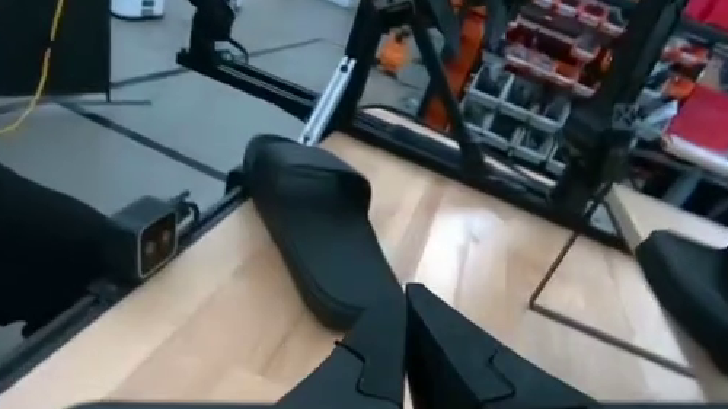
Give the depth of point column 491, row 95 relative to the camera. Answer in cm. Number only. 213.1
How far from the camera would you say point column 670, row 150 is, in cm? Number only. 193.7
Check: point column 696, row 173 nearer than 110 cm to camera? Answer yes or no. no
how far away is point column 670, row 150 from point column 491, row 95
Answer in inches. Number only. 29.9
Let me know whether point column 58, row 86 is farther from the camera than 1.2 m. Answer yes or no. yes
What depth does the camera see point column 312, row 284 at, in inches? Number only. 14.3
